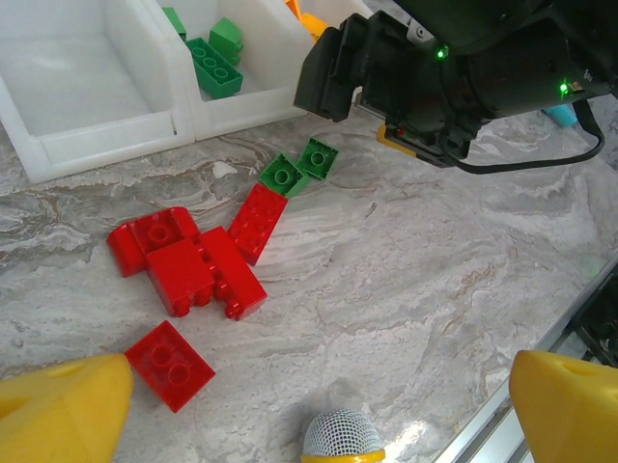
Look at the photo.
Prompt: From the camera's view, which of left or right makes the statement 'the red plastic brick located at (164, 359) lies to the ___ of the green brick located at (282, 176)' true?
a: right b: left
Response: b

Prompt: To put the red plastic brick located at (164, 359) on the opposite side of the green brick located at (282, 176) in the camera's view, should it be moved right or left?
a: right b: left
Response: a

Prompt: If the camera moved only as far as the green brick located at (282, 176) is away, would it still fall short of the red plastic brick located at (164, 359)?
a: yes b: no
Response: b

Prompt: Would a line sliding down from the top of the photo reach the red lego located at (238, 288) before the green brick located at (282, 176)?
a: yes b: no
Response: b

